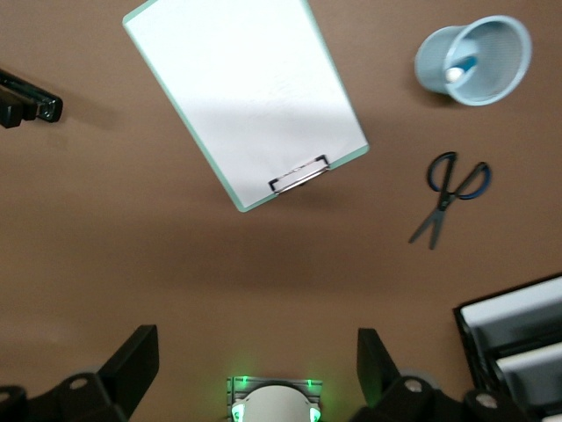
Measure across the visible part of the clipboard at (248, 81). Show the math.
Actual size ≈ 22.4 cm
Endpoints: (179, 115), (325, 44)
Size in the image = √((325 − 179)² + (115 − 44)²) = 162 px
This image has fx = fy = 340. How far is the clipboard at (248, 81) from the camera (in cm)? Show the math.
Distance from the camera = focal length × actual size / size in the image = 340 × 22.4 / 162 = 47.0 cm
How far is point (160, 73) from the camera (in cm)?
46.2
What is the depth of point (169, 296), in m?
0.61
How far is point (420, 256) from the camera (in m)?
0.58
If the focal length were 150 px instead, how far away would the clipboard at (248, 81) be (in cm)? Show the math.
Distance from the camera = focal length × actual size / size in the image = 150 × 22.4 / 162 = 20.7 cm
